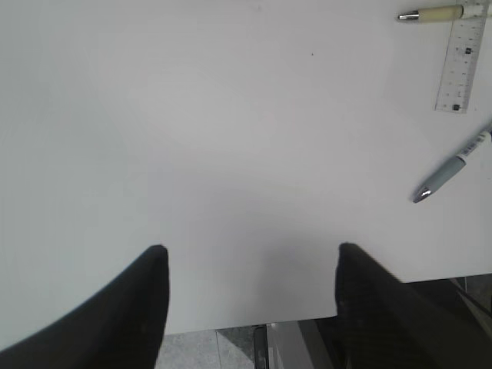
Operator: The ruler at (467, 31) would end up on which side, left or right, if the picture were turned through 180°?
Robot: left
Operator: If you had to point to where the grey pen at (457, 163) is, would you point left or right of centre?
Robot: right
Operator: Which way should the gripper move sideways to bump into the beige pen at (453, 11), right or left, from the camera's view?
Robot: right
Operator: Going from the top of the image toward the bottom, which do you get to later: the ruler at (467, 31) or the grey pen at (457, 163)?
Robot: the grey pen
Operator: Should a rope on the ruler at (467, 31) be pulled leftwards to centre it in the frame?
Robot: yes
